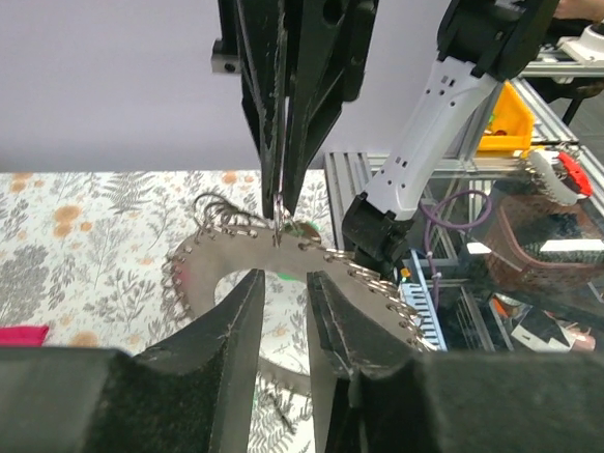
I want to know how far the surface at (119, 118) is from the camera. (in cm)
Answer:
77.5 cm.
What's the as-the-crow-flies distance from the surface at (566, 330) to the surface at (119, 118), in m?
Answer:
0.846 m.
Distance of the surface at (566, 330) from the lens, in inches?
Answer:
23.3 in.
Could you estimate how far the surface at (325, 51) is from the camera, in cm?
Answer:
15.2 cm.
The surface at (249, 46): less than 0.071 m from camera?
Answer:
No.
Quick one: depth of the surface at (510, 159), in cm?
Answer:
87.4 cm.
